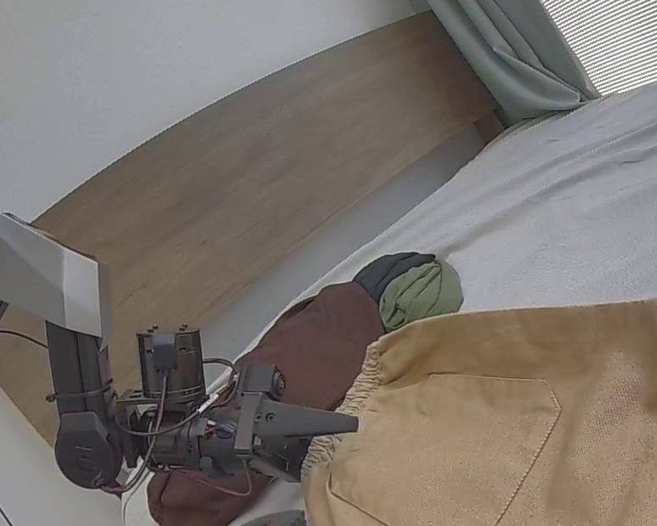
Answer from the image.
the surface at (625, 239) ↔ the surface at (301, 229) distance (meters) = 0.81
the surface at (625, 239) depth from viewpoint (meters) = 0.36
the surface at (301, 229) range from camera (meters) = 1.09
the surface at (312, 423) or the surface at (134, 35) nearer camera = surface at (312, 423)
